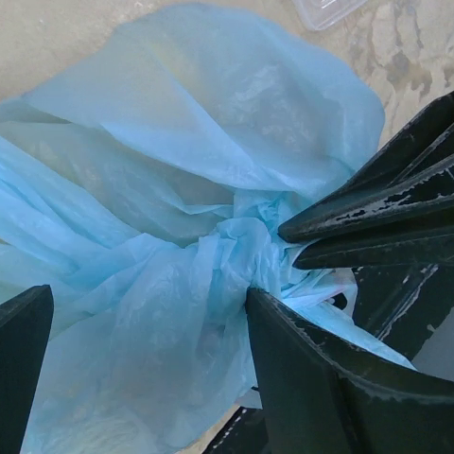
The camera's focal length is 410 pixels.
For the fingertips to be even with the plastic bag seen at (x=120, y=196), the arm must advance five centimetres.
